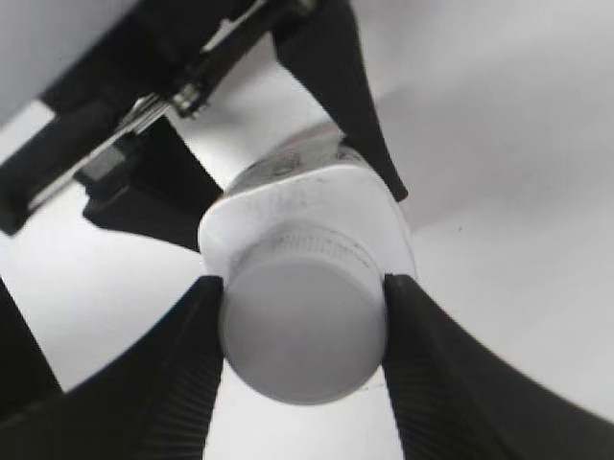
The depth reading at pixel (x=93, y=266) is 9.5 inches.
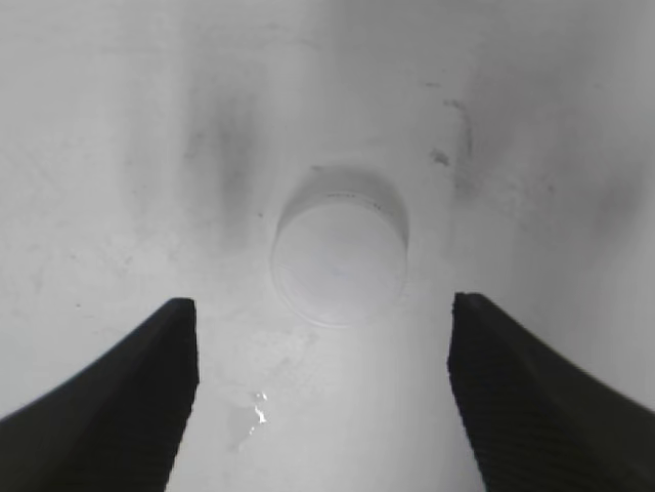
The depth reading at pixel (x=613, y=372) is 6.3 inches.
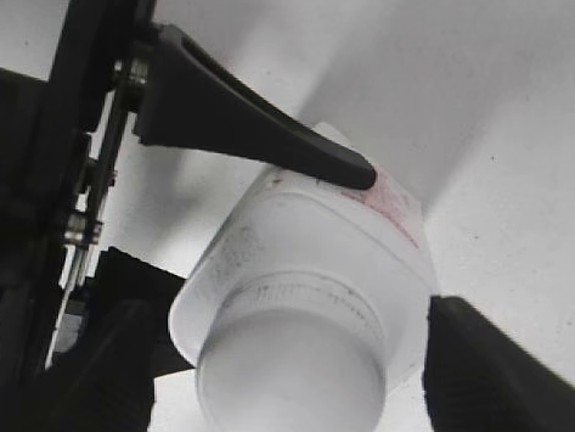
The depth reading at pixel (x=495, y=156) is 8.6 inches.
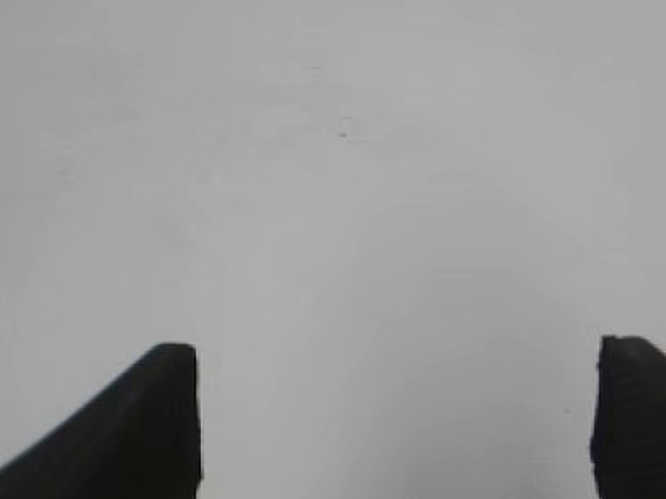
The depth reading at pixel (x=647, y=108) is 18.5 inches.
